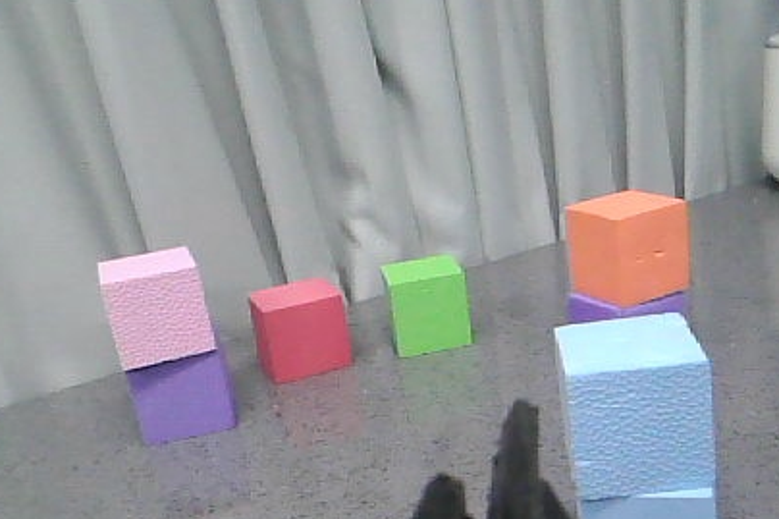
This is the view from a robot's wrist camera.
- How do the red foam cube located at x=297, y=317 and the smoother blue block located at x=637, y=375 compare, which is closer to the camera?
- the smoother blue block
- Before the grasp: does the red foam cube located at x=297, y=317 fit within a 29 millimetres grip aperture? (Y/N)
- N
- need width of the smoother blue block located at x=637, y=375
Roughly is fine.
- 60 millimetres
- Distance, the smoother blue block located at x=637, y=375 to the red foam cube located at x=297, y=317? Roughly is fine.
- 386 millimetres
